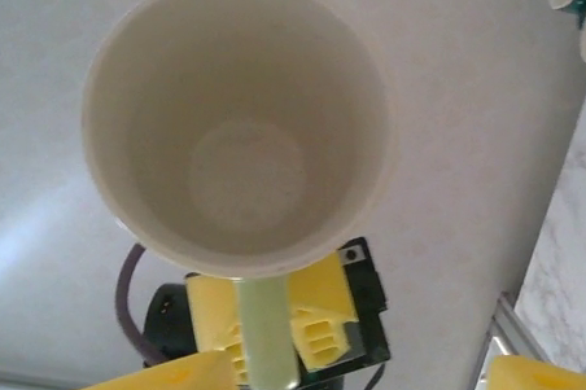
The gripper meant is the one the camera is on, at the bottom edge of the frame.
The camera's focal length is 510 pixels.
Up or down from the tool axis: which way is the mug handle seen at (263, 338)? Down
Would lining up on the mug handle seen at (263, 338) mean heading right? No
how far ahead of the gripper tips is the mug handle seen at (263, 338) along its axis 3.9 centimeters
